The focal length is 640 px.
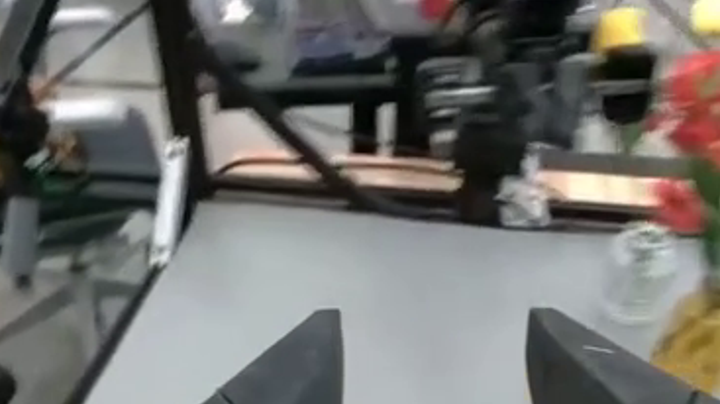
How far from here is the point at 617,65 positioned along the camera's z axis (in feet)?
1.615

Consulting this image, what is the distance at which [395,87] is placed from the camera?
1.063 meters

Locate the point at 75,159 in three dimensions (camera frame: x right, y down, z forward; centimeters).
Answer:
(-38.9, -5.7, 88.4)

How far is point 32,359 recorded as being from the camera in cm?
171.6

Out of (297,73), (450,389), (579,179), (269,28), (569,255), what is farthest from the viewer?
(269,28)

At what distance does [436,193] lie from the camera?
84.4 centimetres

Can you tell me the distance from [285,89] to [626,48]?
0.647 metres

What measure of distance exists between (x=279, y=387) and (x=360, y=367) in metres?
0.563

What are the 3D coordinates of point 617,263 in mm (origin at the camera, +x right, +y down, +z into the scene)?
(268, 65, 655)

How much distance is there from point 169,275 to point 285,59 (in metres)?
0.472

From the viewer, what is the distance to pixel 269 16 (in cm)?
125.8

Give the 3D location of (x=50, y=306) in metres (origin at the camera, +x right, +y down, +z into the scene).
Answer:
(-0.916, 0.311, 1.888)

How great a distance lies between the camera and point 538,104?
48.7cm

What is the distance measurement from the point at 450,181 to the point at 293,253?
0.245 metres

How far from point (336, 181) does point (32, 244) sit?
28.51 inches

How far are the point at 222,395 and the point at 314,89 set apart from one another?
1.010 metres

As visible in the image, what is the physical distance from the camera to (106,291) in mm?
1808

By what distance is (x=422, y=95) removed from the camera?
0.514 metres

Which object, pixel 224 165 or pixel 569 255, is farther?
pixel 224 165

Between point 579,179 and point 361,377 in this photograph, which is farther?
point 579,179

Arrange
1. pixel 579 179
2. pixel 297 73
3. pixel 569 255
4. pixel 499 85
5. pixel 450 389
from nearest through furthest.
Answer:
pixel 499 85 → pixel 450 389 → pixel 569 255 → pixel 579 179 → pixel 297 73

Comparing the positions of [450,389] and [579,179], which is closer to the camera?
[450,389]

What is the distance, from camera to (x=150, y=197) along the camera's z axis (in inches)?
33.83
